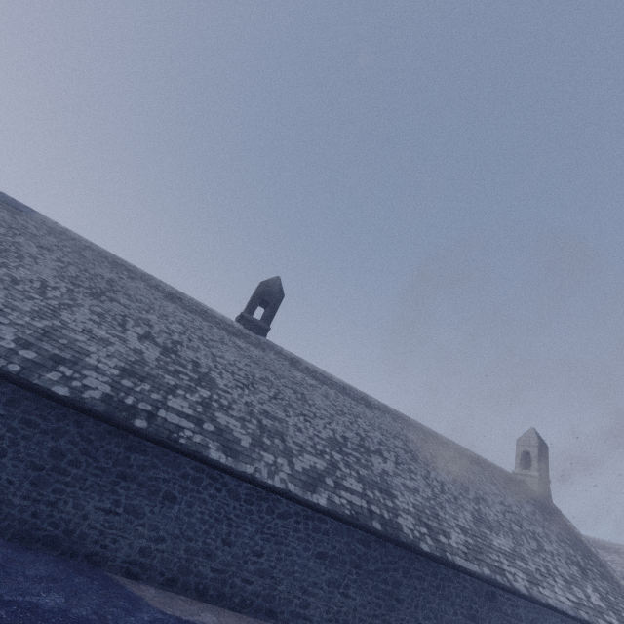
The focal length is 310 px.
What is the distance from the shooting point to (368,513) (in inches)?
406

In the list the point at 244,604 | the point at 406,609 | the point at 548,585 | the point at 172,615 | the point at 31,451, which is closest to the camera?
the point at 172,615

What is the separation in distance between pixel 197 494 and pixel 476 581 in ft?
34.0

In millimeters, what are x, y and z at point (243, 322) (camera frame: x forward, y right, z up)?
(17062, -3759, -560)

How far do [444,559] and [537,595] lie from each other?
16.2 ft

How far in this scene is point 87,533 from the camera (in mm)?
7184

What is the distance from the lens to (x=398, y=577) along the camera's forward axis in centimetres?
989

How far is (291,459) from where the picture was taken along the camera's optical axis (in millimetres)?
10375

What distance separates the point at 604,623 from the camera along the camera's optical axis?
12.9 meters

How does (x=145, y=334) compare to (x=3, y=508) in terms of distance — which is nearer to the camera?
(x=3, y=508)

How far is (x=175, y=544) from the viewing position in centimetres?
780

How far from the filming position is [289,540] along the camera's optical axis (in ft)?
29.2

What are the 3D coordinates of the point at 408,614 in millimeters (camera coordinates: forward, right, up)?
(9672, 2977, -9385)

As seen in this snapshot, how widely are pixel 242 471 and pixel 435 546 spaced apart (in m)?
7.53

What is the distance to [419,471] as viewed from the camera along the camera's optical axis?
48.2 feet

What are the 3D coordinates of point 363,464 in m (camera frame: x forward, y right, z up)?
(12.53, 2.06, -6.13)

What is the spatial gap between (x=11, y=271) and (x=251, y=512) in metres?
10.8

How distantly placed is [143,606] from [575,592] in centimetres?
1773

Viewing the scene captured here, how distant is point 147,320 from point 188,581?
28.4 ft

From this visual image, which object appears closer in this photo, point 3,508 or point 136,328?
point 3,508

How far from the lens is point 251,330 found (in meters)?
17.1

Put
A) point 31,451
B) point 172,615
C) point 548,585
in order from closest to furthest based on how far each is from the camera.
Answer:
point 172,615 < point 31,451 < point 548,585

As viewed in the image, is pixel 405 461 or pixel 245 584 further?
pixel 405 461
